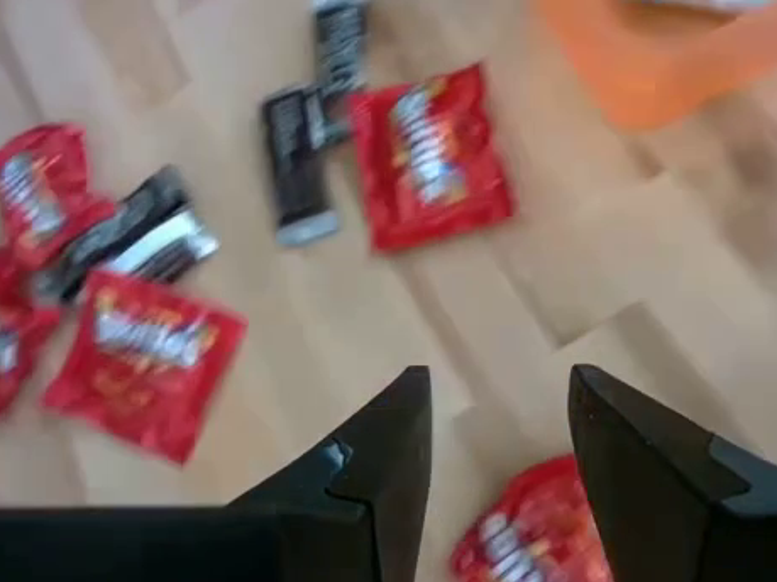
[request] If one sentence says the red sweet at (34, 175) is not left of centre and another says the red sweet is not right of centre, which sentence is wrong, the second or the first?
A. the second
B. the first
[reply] B.
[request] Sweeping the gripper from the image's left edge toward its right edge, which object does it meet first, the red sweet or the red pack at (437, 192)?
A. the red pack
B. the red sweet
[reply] B.
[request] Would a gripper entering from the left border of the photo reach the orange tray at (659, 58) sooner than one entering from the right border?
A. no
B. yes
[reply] A.
